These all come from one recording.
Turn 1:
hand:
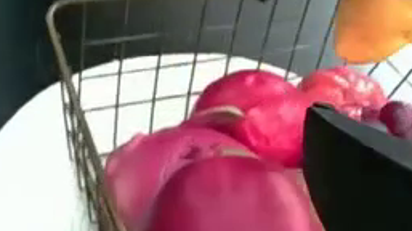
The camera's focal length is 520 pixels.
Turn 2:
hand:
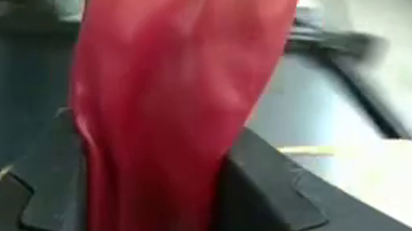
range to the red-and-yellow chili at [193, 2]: 8.0 centimetres
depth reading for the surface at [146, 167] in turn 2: 8.8 centimetres
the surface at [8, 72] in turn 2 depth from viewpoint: 46.1 centimetres
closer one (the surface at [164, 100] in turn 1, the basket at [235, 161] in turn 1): the basket at [235, 161] in turn 1
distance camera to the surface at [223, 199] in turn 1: 20.8 centimetres
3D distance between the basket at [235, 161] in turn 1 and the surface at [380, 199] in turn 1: 13.4 centimetres
